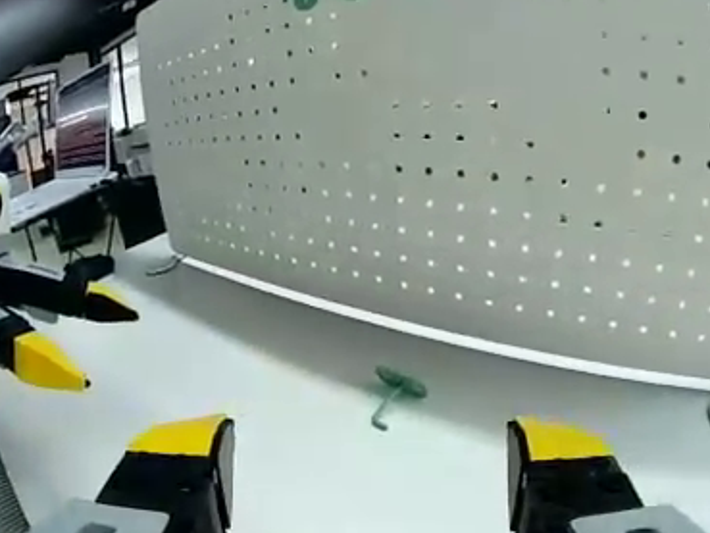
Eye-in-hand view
[INFO] farther from camera (the surface at (x=472, y=485) vs the surface at (x=343, y=426)): surface at (x=343, y=426)
[INFO] the surface at (x=472, y=485) → the surface at (x=343, y=426) length (inches): 4.0
[INFO] the surface at (x=154, y=149) behind the surface at (x=401, y=524) (depth) (inches): 12.1
[INFO] the surface at (x=428, y=476) depth value (inches): 9.1
[INFO] depth reading for the surface at (x=622, y=237) (inches): 9.3
[INFO] the surface at (x=353, y=495) distance to camera (inches): 8.8
[INFO] line length the surface at (x=154, y=149) to the surface at (x=401, y=524) (inches): 21.0
